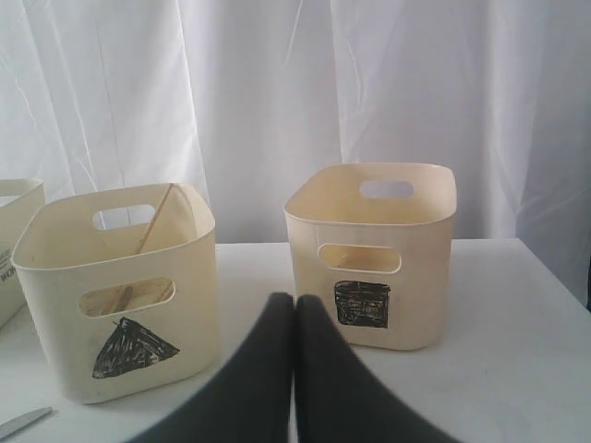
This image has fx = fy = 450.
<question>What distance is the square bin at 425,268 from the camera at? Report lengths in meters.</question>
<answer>Depth: 0.434 meters.</answer>
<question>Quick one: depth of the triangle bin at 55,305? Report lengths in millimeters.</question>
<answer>I'd estimate 389 millimeters.</answer>
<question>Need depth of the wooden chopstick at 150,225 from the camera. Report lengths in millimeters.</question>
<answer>Depth: 616 millimeters.</answer>
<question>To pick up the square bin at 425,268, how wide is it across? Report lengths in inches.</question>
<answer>Close to 6.2 inches.</answer>
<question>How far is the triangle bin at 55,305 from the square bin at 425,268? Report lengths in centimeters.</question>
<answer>I get 33.0 centimeters.</answer>
